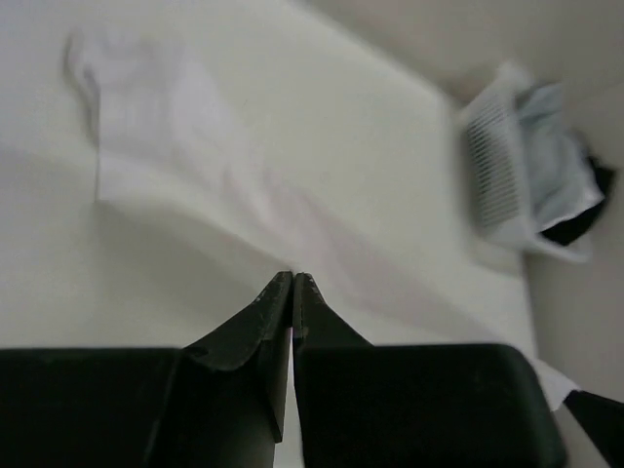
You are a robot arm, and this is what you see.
From where this photo was taken, how far away is the spot at (551, 223)?
(A) 103 mm (B) 364 mm (C) 686 mm (D) 193 mm
Answer:
C
camera to the spot at (613, 126) distance pls
(A) 1114 mm (B) 731 mm (C) 1697 mm (D) 2585 mm
Answer:
B
camera distance: the spot at (282, 445) less than the spot at (335, 136)?
(A) No (B) Yes
Answer:
B
Work out how far the spot at (435, 61) is from the camera's viewpoint.
(A) 696 mm (B) 131 mm (C) 229 mm (D) 399 mm
Answer:
A
depth from camera for the spot at (311, 272)
(A) 746 mm (B) 441 mm
Answer:
B
What is the distance between the camera and the spot at (366, 328)?
(A) 229 mm (B) 472 mm (C) 111 mm (D) 54 mm
Answer:
B
How long would a straight line from the spot at (366, 328) to the spot at (282, 445) be?
(A) 196 mm (B) 392 mm
Answer:
B
